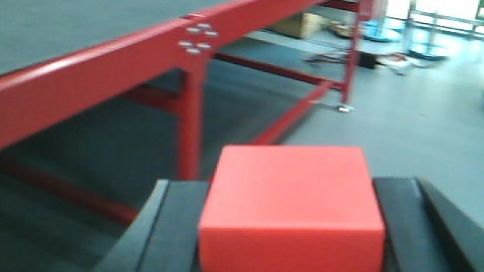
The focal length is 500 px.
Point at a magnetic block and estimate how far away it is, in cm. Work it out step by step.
Pixel: (291, 228)
Edges: (199, 239), (384, 239)
Size in the image = 384 - 199 = 185 px
True size ≈ 3.6 cm
Depth = focal length * true size / size in the image = 500 * 3.6 / 185 = 9.7 cm
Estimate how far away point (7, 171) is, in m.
1.846
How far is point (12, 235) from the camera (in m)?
1.553
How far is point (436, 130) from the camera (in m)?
2.642
